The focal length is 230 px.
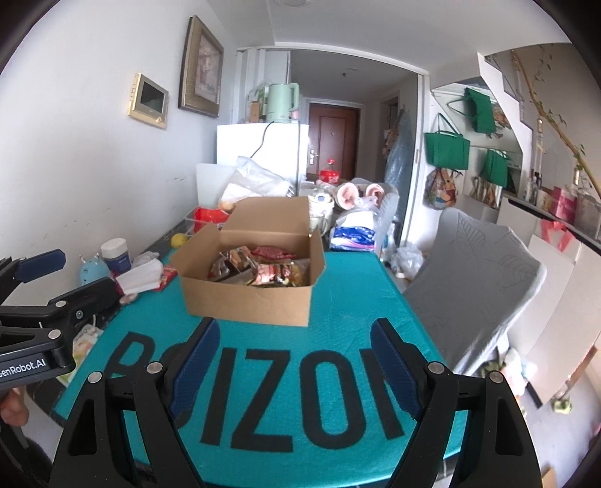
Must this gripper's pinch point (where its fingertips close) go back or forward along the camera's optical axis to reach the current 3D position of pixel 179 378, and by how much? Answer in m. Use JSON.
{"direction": "back", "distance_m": 0.062}

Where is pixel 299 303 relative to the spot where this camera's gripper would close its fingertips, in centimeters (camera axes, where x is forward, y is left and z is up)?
(25.4, -0.6, -4.3)

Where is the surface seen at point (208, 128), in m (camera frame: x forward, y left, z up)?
(1.151, 0.515, 0.758)

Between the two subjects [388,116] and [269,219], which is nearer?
[269,219]

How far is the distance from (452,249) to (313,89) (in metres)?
3.404

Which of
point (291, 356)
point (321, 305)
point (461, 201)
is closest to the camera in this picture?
point (291, 356)

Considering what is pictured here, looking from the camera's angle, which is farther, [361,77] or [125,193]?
[361,77]

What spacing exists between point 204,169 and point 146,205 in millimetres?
247

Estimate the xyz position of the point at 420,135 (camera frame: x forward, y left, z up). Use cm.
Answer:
(166.1, -112.7, 109.1)

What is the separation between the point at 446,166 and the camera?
64.24 inches

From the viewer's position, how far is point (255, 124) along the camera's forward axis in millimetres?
1092

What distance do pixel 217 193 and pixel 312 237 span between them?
1.567 feet

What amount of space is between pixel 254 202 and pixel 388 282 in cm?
47.8

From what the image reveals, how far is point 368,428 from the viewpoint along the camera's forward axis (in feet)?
0.733

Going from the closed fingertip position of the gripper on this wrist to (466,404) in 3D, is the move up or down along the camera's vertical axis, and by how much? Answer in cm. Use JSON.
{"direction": "down", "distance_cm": 1.8}

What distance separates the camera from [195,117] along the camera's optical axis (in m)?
0.949

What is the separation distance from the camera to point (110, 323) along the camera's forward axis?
345mm

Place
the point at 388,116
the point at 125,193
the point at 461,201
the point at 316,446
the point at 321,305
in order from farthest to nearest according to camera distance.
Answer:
the point at 388,116, the point at 461,201, the point at 125,193, the point at 321,305, the point at 316,446

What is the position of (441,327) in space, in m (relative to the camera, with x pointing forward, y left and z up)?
(0.512, -0.391, -0.192)

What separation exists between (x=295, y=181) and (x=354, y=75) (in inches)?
77.33

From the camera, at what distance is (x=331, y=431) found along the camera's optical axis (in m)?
0.225

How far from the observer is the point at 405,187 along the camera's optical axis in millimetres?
2004

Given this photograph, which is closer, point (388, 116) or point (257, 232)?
point (257, 232)

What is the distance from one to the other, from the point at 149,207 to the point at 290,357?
72.0cm

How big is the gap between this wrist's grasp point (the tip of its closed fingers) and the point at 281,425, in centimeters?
20.3

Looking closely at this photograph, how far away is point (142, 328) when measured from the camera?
1.161 ft

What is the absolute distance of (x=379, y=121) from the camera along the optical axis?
2.803 metres
